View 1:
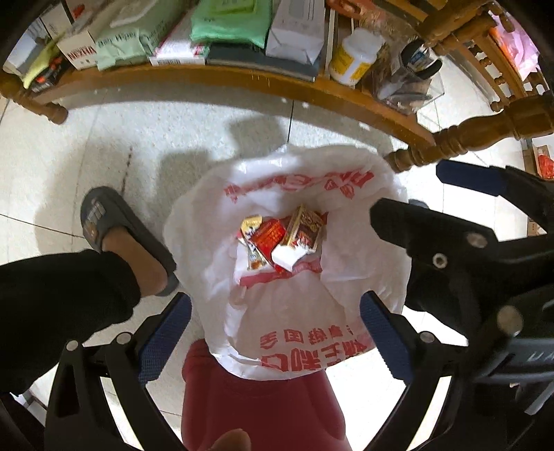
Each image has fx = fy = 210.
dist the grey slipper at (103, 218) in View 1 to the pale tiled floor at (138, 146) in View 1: 6.9 in
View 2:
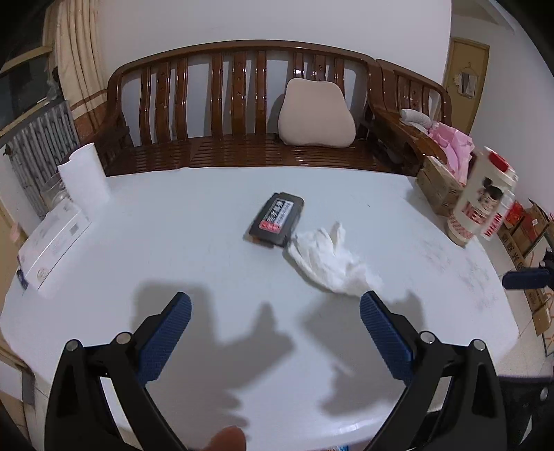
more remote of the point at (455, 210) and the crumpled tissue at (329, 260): the point at (455, 210)
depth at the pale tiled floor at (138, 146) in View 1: 14.1 in
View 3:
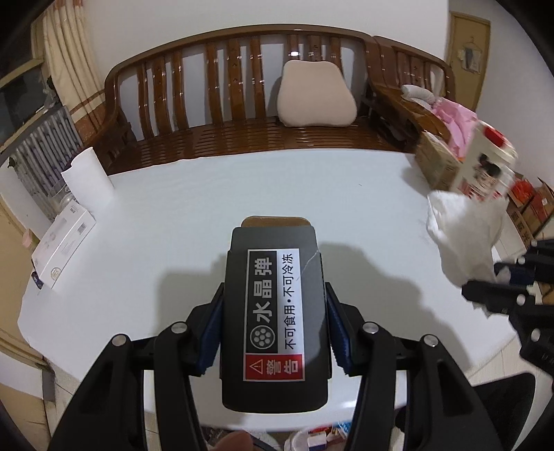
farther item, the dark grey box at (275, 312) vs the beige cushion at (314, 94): the beige cushion
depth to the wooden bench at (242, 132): 38.7 in
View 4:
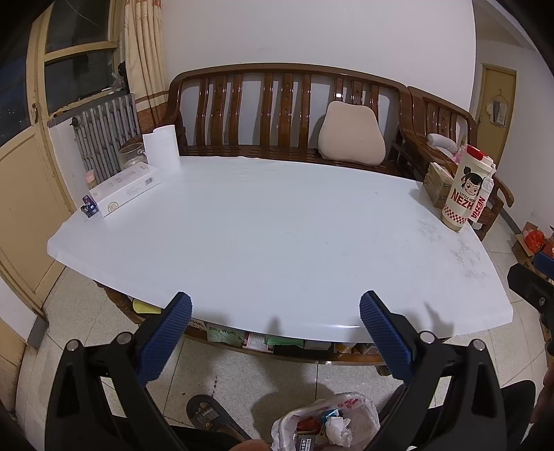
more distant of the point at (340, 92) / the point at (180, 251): the point at (340, 92)
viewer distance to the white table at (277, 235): 13.8 in
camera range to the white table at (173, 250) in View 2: 11.0 in
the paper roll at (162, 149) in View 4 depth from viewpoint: 18.8 in
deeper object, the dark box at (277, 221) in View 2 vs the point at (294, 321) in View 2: the dark box at (277, 221) in View 2
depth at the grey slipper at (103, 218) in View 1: 11.2 in
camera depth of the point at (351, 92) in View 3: 42.2 in
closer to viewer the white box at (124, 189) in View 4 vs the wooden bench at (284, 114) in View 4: the white box
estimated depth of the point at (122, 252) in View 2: 10.6 in
